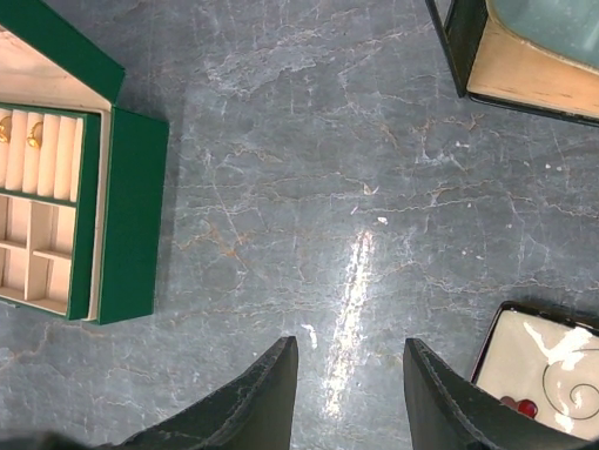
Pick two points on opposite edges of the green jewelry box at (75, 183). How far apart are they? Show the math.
Real size ≈ 20.3 cm
Endpoints: (75, 29), (75, 318)
Size in the image = 318 − 29 = 289 px
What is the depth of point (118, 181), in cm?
35.8
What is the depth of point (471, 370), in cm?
32.8
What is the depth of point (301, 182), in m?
0.358
